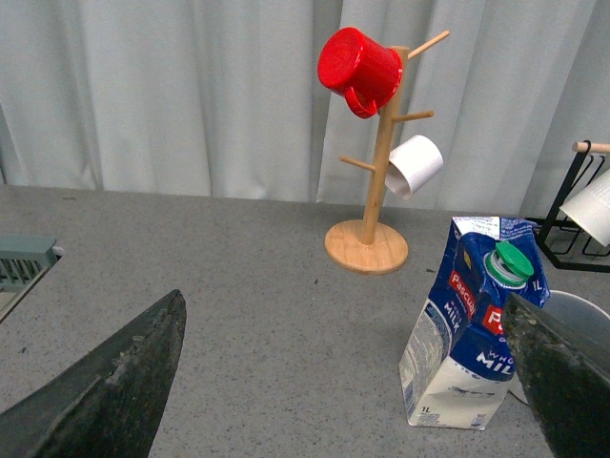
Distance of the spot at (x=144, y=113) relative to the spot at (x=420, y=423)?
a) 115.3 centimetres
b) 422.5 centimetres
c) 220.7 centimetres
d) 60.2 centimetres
d) 60.2 centimetres

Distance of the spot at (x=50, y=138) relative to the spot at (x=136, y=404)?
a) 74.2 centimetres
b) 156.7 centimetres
a) 74.2 centimetres

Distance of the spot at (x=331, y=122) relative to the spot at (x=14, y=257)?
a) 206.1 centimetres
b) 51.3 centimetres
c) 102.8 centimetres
b) 51.3 centimetres

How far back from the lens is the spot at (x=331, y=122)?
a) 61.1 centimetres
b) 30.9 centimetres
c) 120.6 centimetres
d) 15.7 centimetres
a) 61.1 centimetres

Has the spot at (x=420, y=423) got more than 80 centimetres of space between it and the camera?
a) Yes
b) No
b) No

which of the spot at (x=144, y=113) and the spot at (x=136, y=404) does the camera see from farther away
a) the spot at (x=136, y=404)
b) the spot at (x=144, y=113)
b) the spot at (x=144, y=113)

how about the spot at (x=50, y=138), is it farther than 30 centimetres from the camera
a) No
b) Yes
b) Yes

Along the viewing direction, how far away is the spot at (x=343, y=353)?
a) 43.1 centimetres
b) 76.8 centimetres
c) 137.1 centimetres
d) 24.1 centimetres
a) 43.1 centimetres

